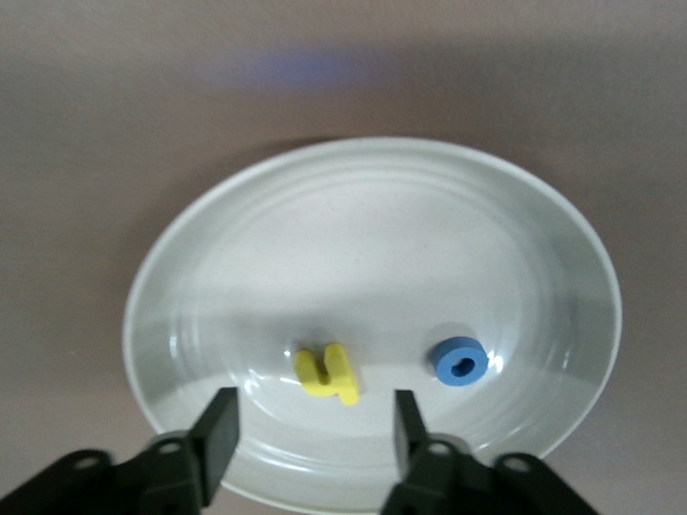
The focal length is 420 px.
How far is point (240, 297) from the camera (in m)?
0.17
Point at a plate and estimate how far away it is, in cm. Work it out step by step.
Position in the image: (388, 247)
Edges: (136, 397), (601, 242)
Apparent span = sqrt((601 - 136)^2 + (397 - 242)^2) = 490 px
Physical span ≈ 18.7 cm
Distance = focal length * physical span / apparent span = 420 * 18.7 / 490 = 16.0 cm
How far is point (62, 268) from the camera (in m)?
0.17
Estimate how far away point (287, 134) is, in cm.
14.7
